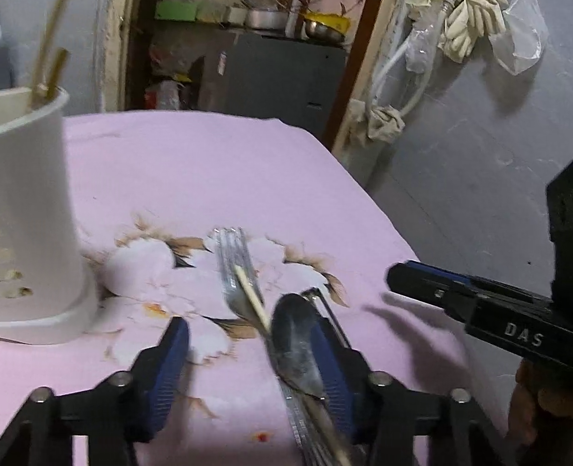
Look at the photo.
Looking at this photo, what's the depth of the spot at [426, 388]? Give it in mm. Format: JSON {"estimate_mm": 164}
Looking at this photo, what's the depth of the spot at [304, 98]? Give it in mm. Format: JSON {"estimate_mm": 1125}
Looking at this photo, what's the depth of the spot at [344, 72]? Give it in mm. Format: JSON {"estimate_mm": 840}
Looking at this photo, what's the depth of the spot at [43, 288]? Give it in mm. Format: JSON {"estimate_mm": 99}
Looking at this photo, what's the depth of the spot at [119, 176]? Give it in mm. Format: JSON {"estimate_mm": 238}
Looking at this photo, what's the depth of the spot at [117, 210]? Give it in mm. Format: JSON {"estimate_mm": 207}
